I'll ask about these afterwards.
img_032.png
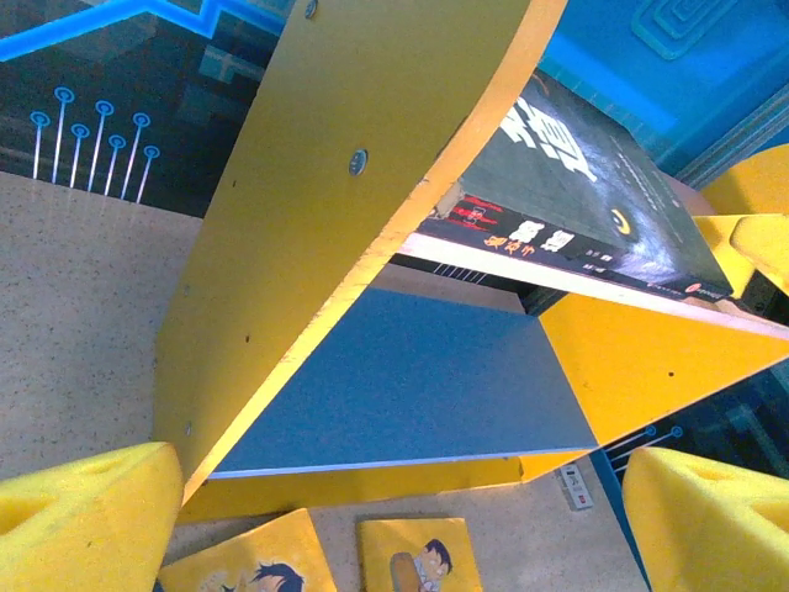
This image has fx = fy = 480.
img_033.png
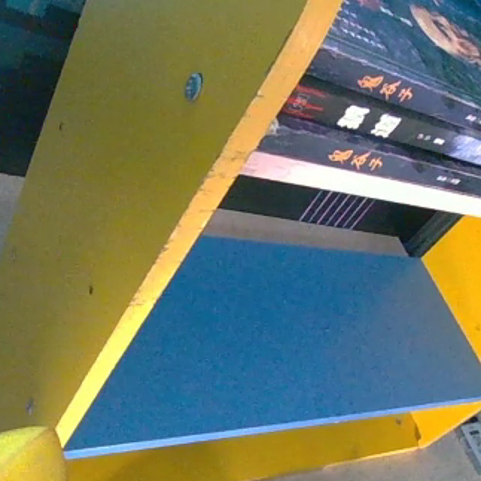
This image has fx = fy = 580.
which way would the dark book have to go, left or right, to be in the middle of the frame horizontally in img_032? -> left
